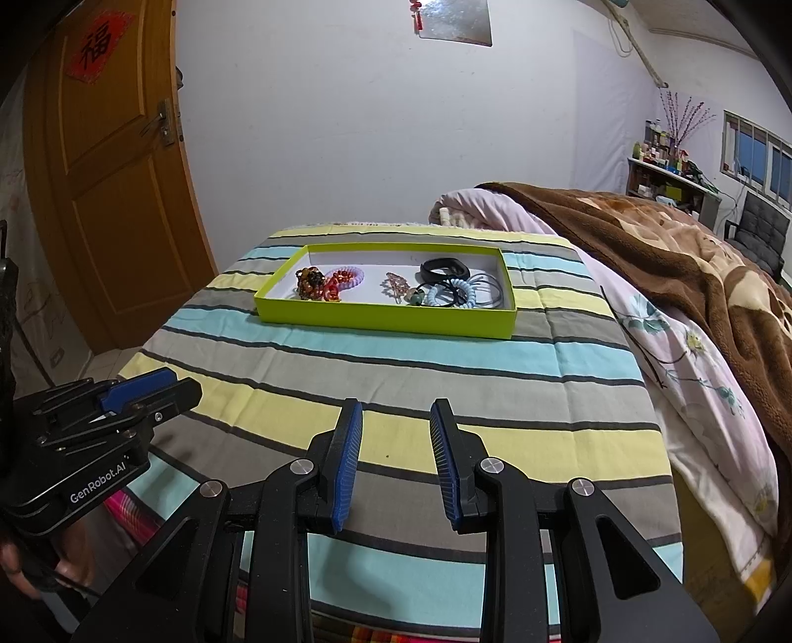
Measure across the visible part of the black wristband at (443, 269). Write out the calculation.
Physical span: about 5.9 cm
Edge pixels: (420, 272), (467, 267)
Span in the image = sqrt((467 - 420)^2 + (272 - 267)^2) = 47 px
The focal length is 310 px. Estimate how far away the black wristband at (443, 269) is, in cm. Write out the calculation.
Distance from the camera = focal length * physical span / span in the image = 310 * 5.9 / 47 = 38.9 cm
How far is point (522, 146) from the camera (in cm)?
134.0
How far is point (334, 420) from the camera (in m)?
0.226
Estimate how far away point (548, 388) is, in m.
0.233
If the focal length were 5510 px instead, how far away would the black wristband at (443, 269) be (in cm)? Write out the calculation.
Distance from the camera = focal length * physical span / span in the image = 5510 * 5.9 / 47 = 691.7 cm
